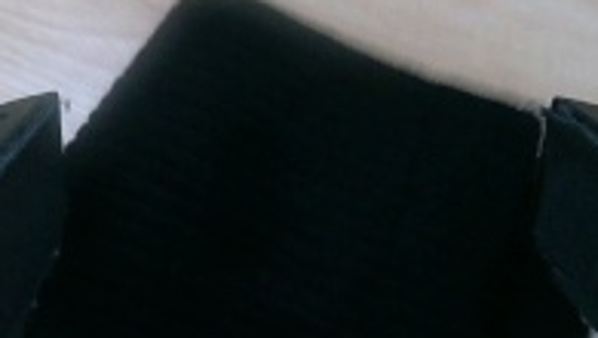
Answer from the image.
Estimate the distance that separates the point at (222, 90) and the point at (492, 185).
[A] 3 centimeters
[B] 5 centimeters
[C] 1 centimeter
B
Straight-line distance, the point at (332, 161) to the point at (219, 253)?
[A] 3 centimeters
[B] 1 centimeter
A
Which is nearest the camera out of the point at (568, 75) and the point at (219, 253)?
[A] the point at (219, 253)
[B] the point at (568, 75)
A
